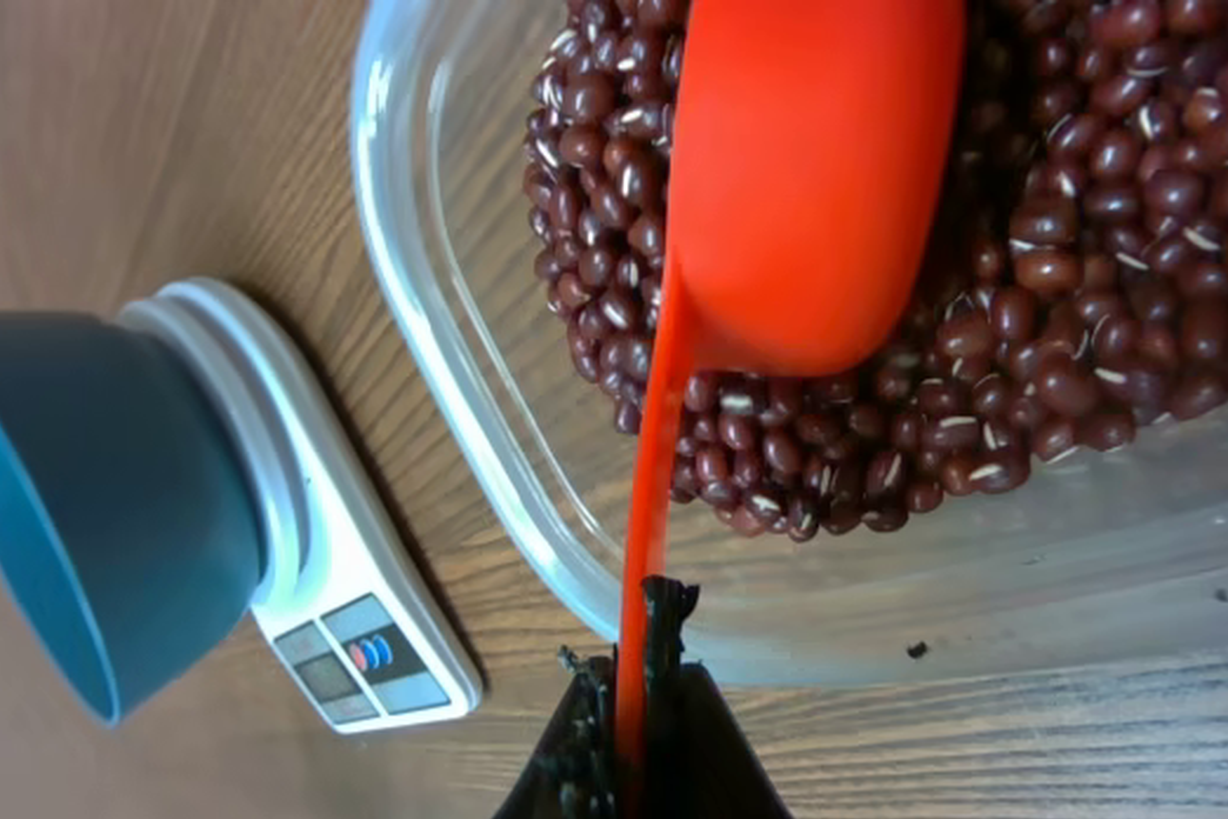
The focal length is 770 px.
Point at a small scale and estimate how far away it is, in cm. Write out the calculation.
Pixel: (349, 615)
Edge pixels: (168, 286), (409, 723)
Size in the image = √((409 - 168)² + (723 - 286)²) = 499 px
Real size ≈ 21.1 cm
Distance = focal length · real size / size in the image = 770 · 21.1 / 499 = 32.6 cm
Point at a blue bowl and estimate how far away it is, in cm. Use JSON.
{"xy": [88, 450], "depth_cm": 24.1}
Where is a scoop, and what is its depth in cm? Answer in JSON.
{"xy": [819, 81], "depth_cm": 8.8}
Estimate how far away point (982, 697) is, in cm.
17.1
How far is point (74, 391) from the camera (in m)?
0.247
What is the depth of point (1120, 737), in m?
0.154
